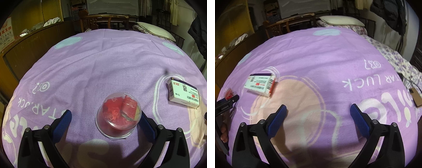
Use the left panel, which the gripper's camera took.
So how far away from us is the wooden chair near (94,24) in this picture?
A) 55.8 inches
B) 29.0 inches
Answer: B
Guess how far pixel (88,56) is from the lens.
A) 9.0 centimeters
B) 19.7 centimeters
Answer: B
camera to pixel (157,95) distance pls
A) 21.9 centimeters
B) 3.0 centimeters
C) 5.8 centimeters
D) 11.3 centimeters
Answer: D
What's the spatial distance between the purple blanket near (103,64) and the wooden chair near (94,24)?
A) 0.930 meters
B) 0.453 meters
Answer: A
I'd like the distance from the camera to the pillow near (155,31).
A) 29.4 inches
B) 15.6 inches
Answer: A
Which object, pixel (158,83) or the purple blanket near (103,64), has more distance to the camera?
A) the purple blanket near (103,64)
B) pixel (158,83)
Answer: A
